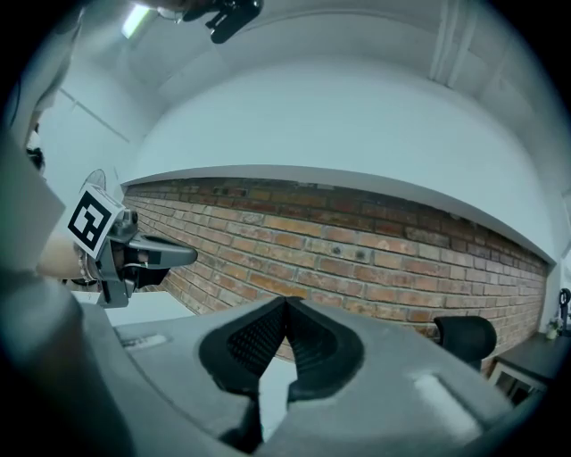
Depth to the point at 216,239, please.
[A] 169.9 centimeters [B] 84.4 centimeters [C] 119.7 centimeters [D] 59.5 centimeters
[D] 59.5 centimeters

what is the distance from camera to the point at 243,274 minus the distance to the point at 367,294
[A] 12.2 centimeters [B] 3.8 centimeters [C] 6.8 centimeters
[A] 12.2 centimeters

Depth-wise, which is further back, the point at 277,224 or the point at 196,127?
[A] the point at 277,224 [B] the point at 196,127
[B] the point at 196,127

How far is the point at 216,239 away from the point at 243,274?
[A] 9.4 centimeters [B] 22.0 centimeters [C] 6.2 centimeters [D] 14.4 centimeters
[B] 22.0 centimeters

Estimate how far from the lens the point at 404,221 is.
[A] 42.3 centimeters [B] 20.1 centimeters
[A] 42.3 centimeters

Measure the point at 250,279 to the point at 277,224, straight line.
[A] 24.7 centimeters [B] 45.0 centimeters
[A] 24.7 centimeters

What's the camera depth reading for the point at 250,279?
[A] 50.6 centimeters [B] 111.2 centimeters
[A] 50.6 centimeters

